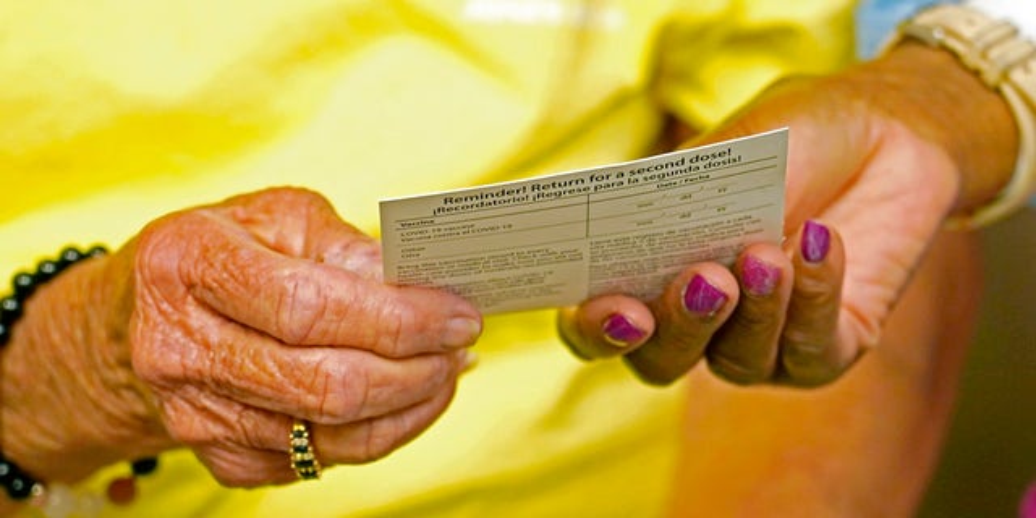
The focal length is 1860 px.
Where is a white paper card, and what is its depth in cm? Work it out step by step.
Location: (588, 227)
Edge pixels: (384, 263), (782, 191)
Apparent span = √((782 - 384)² + (263 - 191)²) = 404 px
True span ≈ 9.9 cm
Distance = focal length · true span / apparent span = 1860 · 9.9 / 404 = 45.6 cm
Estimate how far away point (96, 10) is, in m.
0.519
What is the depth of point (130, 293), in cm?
47.4
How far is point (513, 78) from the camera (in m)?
0.580
